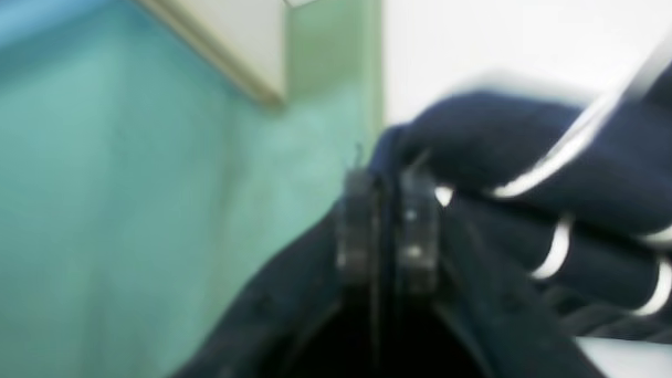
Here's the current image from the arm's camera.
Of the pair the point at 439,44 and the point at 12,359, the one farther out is the point at 12,359.
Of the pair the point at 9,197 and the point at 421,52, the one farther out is the point at 9,197.
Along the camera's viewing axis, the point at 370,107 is 459 mm out.
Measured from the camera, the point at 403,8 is 486 mm away.
